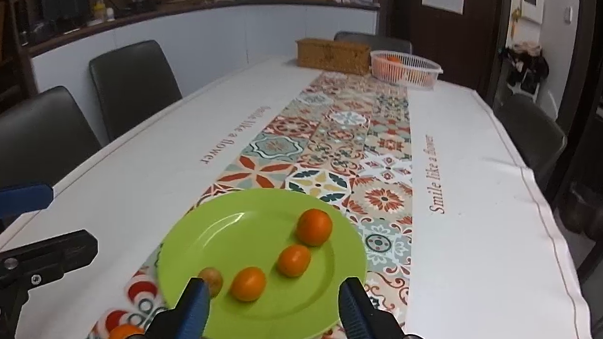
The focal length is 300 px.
Holding which one near the lens would let the robot see less of the scene, the smaller fruit located at <293, 262> or the green plate located at <235, 231>? Format: JSON Answer: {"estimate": "the green plate"}
Would the smaller fruit located at <293, 262> overhang the gripper more than the green plate located at <235, 231> does? Format: JSON Answer: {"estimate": "no"}
